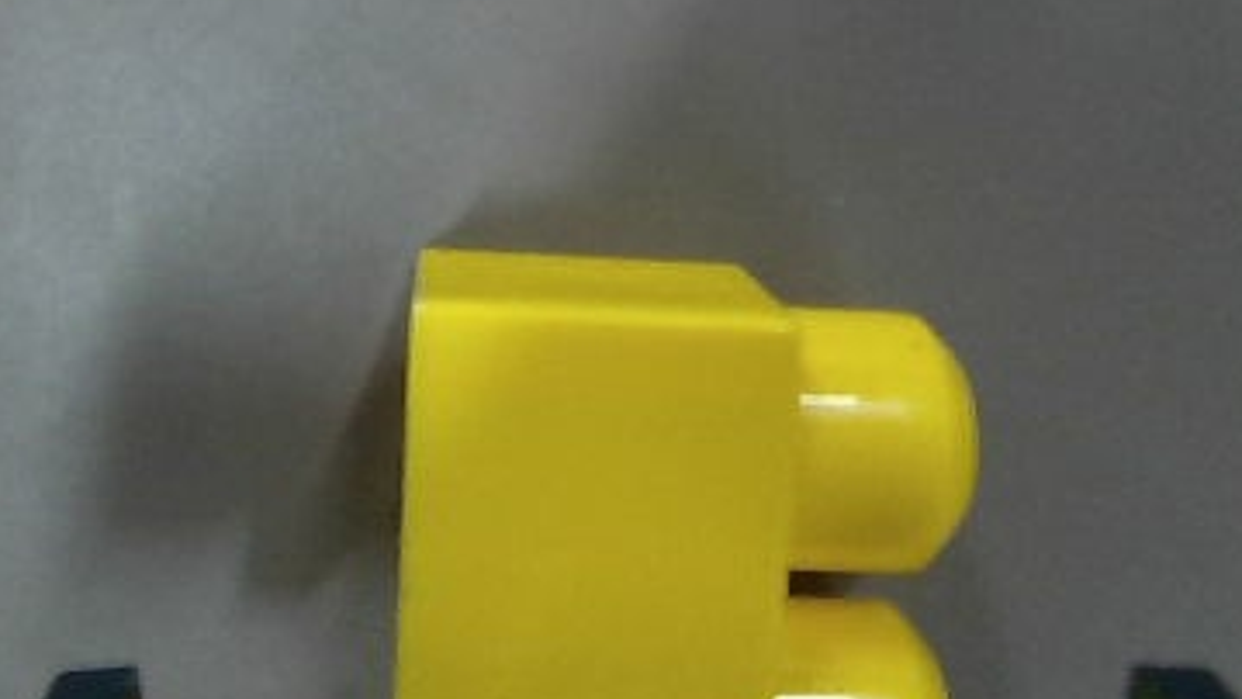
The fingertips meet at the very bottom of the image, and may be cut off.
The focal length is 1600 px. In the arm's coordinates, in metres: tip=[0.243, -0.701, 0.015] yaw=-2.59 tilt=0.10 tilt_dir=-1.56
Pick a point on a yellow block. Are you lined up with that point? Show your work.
Yellow block: pixel (645, 441)
Going straight down, the gripper lands at: (645, 692)
Offset right in the image ≈ -0.001 m
Offset up in the image ≈ 0.027 m
Image right, in the arm's axes = (cos(yaw), sin(yaw)) = (cos(-2.59), sin(-2.59)) = (-0.852, -0.524)
Image up, in the arm's axes = (-sin(yaw), cos(yaw)) = (0.524, -0.852)
Move = offset right × image right + offset up × image up = -0.001 × (-0.852, -0.524) + 0.027 × (0.524, -0.852) = (0.015, -0.022) m
Target = tip + move = (0.243, -0.701) + (0.015, -0.022) = (0.258, -0.723) m
Distance to move = √(0.015² + (-0.022)²) = 0.027 m
Lined up (within 0.02 m)? 0.027 ≥ 0.02, so no
